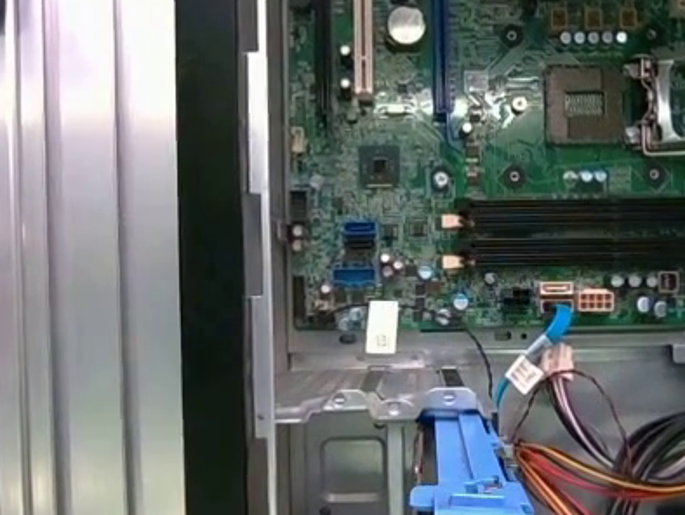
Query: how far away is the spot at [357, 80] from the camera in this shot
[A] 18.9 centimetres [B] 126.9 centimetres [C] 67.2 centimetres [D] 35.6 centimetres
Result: D
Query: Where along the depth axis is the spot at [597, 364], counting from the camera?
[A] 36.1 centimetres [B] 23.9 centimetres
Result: A
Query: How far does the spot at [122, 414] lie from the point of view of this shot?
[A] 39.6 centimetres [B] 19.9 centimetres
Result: A
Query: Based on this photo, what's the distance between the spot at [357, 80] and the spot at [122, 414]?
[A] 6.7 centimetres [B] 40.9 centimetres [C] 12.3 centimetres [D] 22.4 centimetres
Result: D
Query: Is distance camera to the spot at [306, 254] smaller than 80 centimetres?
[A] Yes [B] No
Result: A
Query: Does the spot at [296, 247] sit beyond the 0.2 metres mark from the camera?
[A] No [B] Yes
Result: B
